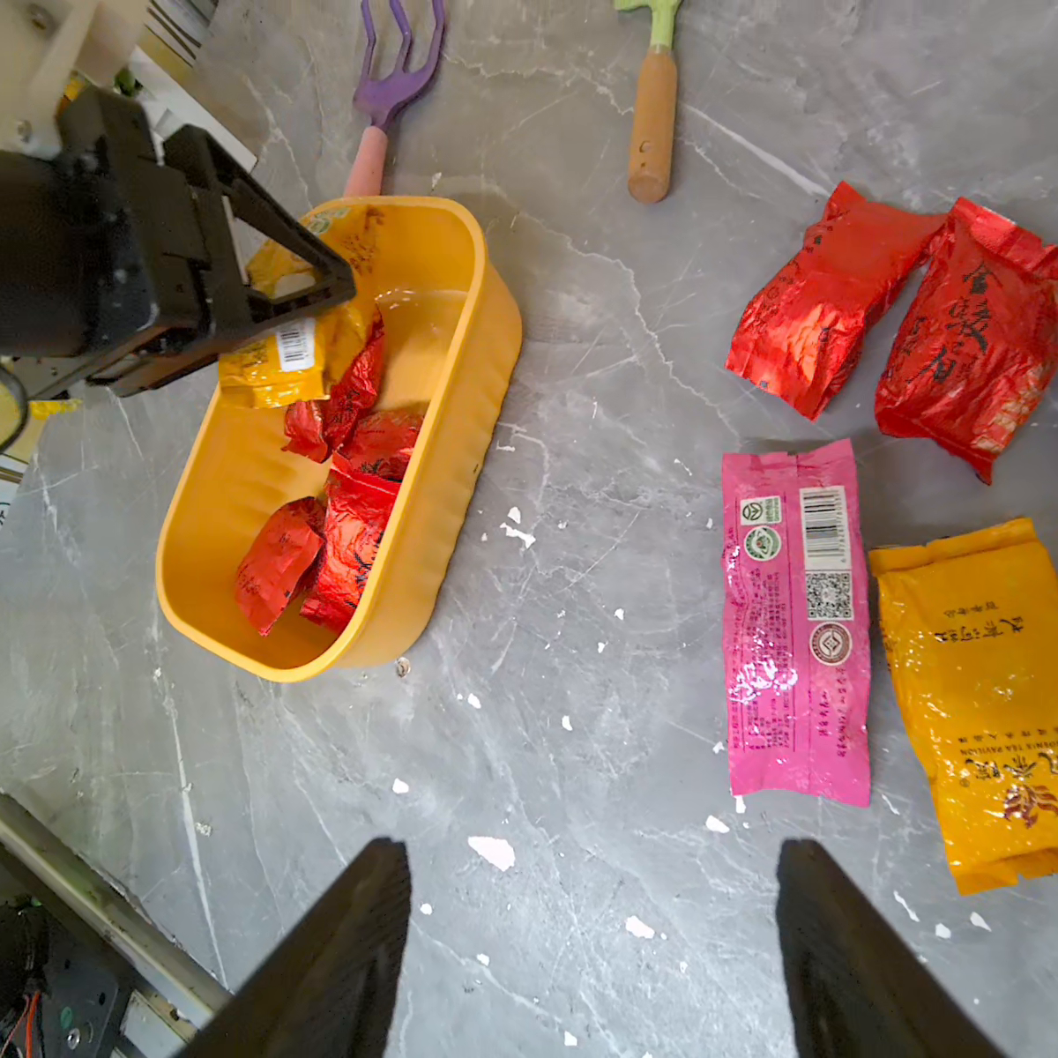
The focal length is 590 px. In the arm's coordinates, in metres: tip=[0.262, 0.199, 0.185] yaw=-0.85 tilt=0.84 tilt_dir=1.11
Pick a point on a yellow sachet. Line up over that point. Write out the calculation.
Yellow sachet: pixel (990, 677)
Spot straight below the gripper: (742, 784)
Error right in the picture ≈ 0.088 m
Error up in the picture ≈ 0.037 m
Picture right, in the arm's axes = (cos(yaw), sin(yaw)) = (cos(-0.85), sin(-0.85)) = (0.660, -0.751)
Picture up, in the arm's axes = (-sin(yaw), cos(yaw)) = (0.751, 0.660)
Move = error right × picture right + error up × picture up = 0.088 × (0.660, -0.751) + 0.037 × (0.751, 0.660) = (0.086, -0.042) m
Goal = tip + move = (0.262, 0.199) + (0.086, -0.042) = (0.348, 0.157) m
Length of the move = √(0.086² + (-0.042)²) = 0.096 m
Lined up before moving (within 0.02 m)? 0.096 ≥ 0.02, so no
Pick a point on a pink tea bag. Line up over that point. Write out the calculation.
Pink tea bag: pixel (796, 619)
Spot straight below the gripper: (742, 784)
Error right in the picture ≈ 0.028 m
Error up in the picture ≈ 0.058 m
Picture right, in the arm's axes = (cos(yaw), sin(yaw)) = (cos(-0.85), sin(-0.85)) = (0.660, -0.751)
Picture up, in the arm's axes = (-sin(yaw), cos(yaw)) = (0.751, 0.660)
Move = error right × picture right + error up × picture up = 0.028 × (0.660, -0.751) + 0.058 × (0.751, 0.660) = (0.062, 0.017) m
Goal = tip + move = (0.262, 0.199) + (0.062, 0.017) = (0.324, 0.216) m
Length of the move = √(0.062² + 0.017²) = 0.064 m
Lined up before moving (within 0.02 m)? 0.064 ≥ 0.02, so no
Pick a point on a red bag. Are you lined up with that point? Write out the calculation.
Red bag: pixel (972, 365)
Spot straight below the gripper: (742, 784)
Error right in the picture ≈ 0.100 m
Error up in the picture ≈ 0.147 m
Picture right, in the arm's axes = (cos(yaw), sin(yaw)) = (cos(-0.85), sin(-0.85)) = (0.660, -0.751)
Picture up, in the arm's axes = (-sin(yaw), cos(yaw)) = (0.751, 0.660)
Move = error right × picture right + error up × picture up = 0.100 × (0.660, -0.751) + 0.147 × (0.751, 0.660) = (0.176, 0.022) m
Goal = tip + move = (0.262, 0.199) + (0.176, 0.022) = (0.438, 0.221) m
Length of the move = √(0.176² + 0.022²) = 0.177 m
Lined up (within 0.02 m)? 0.177 ≥ 0.02, so no
